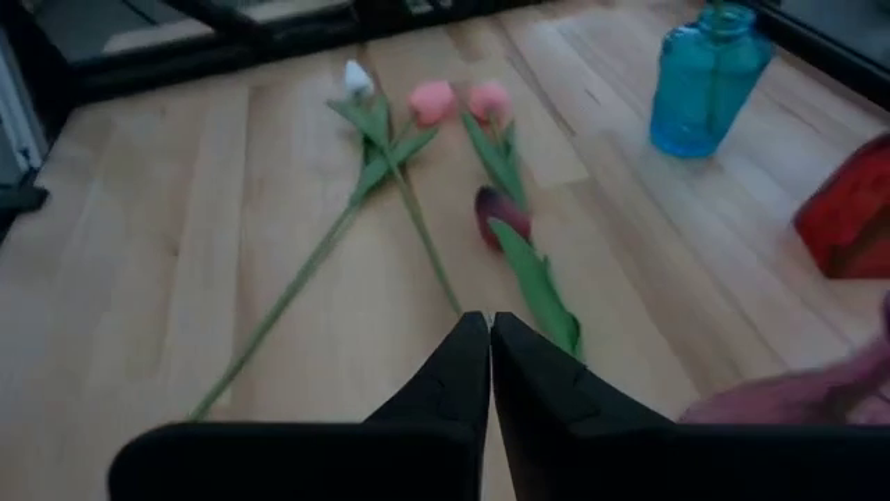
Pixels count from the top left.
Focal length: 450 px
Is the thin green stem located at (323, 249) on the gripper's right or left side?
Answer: left
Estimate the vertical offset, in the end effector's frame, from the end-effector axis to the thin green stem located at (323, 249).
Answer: down by 0.056 metres
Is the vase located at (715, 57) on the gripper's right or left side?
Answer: right
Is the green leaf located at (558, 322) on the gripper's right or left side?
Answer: right
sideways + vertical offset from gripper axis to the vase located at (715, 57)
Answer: right by 0.165 metres, up by 0.073 metres
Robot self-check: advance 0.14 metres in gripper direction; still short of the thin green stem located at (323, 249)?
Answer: yes
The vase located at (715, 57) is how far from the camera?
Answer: 0.293 metres
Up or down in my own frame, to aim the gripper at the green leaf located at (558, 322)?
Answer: down
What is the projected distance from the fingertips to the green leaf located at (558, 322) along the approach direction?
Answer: 0.128 metres
